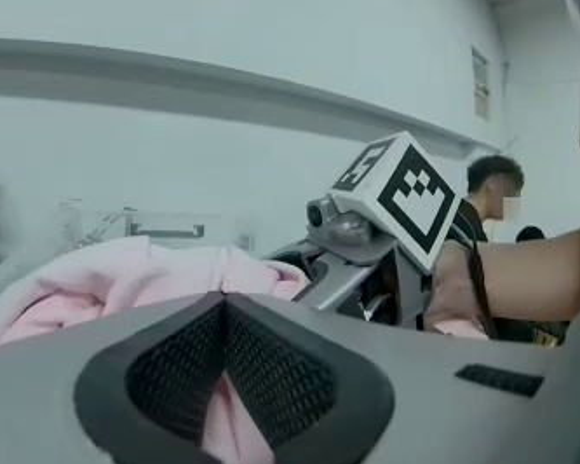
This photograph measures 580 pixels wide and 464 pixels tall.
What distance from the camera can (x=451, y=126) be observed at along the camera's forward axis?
1.576 m

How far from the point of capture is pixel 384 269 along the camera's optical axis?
17.6 centimetres

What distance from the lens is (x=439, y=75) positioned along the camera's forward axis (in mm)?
1422

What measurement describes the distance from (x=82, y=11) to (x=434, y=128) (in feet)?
6.160

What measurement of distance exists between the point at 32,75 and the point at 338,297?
1046 mm

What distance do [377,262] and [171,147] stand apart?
876 mm

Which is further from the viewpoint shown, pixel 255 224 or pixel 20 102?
pixel 255 224

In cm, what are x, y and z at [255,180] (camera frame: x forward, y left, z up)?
(105.9, 13.8, 20.6)

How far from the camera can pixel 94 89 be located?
24.70 inches

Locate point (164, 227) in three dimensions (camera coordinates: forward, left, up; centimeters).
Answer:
(56.5, 28.3, 0.1)

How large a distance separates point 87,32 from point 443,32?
203.0 cm

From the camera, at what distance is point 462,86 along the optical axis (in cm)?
161.8

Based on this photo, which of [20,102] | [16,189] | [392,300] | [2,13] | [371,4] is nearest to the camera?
[392,300]

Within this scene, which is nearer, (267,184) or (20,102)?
(20,102)

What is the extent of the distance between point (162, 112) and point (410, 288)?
2.996ft

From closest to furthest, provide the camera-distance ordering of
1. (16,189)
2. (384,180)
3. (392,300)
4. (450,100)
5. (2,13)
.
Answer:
(384,180)
(392,300)
(2,13)
(16,189)
(450,100)

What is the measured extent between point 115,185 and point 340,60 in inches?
40.32

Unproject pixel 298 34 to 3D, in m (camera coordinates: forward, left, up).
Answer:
(0.832, -0.069, 0.732)

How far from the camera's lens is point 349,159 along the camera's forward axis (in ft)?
4.312

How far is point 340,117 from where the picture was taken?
121.9cm

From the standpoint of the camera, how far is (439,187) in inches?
7.01

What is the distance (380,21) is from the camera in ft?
3.471

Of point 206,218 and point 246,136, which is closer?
point 206,218
